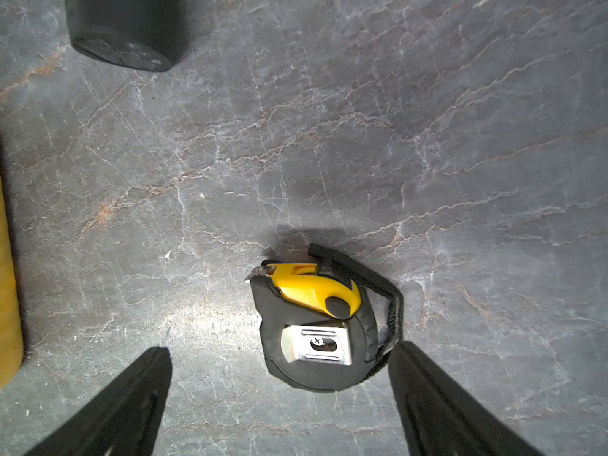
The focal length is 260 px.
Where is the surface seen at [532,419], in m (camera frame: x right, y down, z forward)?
(0.130, 0.103, 0.164)

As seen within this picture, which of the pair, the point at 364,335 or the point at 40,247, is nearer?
the point at 364,335

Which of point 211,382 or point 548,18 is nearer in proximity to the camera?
point 548,18

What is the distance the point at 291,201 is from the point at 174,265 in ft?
0.306

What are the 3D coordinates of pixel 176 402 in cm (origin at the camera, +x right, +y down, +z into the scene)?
(-10.0, 12.6, 19.1)

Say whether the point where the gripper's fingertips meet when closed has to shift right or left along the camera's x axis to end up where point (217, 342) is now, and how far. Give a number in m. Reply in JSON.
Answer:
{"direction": "left", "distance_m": 0.053}

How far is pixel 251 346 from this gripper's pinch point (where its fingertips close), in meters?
0.089

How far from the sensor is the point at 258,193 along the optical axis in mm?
157

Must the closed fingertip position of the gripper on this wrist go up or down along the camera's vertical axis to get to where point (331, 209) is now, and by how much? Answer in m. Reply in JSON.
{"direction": "up", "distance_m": 0.059}

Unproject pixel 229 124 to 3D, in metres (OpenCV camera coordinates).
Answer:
(-0.046, -0.060, 0.151)

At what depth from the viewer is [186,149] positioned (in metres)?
0.156

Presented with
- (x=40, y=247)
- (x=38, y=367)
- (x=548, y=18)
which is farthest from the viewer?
(x=38, y=367)

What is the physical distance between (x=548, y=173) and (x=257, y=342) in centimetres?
18.6

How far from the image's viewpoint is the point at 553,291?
0.150 meters

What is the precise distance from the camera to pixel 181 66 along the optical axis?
14.8 centimetres

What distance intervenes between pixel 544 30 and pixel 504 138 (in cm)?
4.7

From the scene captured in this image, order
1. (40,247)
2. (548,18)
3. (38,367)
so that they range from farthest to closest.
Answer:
1. (38,367)
2. (40,247)
3. (548,18)

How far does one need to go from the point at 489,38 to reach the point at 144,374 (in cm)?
19.8

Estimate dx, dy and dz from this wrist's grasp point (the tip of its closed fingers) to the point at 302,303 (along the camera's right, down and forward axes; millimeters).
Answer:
(7, -13, 36)

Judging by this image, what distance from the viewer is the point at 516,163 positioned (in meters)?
0.141

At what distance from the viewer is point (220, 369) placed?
0.595 ft

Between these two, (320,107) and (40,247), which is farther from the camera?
(40,247)

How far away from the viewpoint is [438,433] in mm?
73

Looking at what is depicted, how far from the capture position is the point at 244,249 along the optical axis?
164 mm

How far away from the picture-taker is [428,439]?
7.8 centimetres

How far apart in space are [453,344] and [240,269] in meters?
0.135

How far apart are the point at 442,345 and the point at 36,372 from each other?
32.2 centimetres
